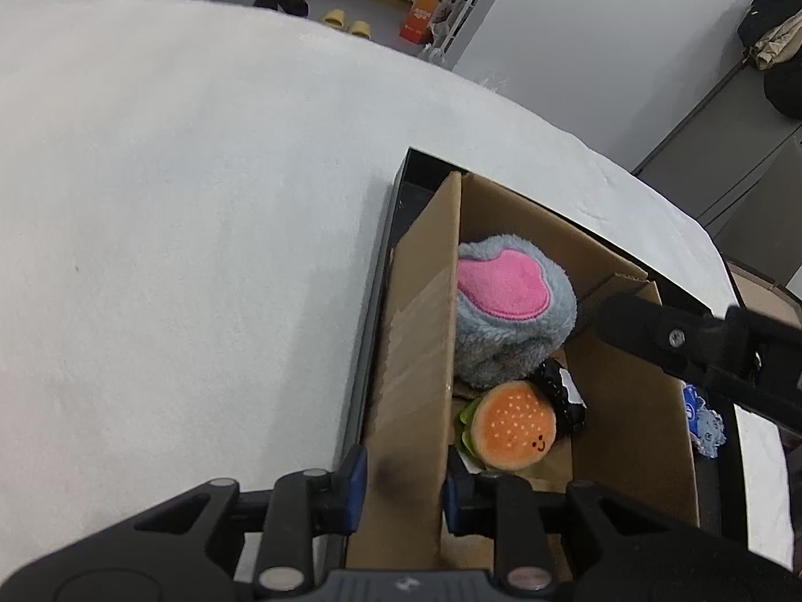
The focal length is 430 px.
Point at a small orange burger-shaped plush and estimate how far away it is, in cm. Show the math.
Pixel: (513, 425)
Edges: (482, 397), (542, 457)
Apparent size = √((542 − 482)² + (457 − 397)²) = 85 px
Physical size ≈ 4.7 cm
Depth = focal length × physical size ÷ apparent size = 430 × 4.7 ÷ 85 = 23.8 cm
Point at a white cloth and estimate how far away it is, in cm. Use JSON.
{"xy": [176, 176], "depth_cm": 25.3}
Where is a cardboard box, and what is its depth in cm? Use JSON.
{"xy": [633, 448], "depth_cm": 21.5}
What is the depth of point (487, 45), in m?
1.16
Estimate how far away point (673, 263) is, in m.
0.52
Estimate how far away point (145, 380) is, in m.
0.19
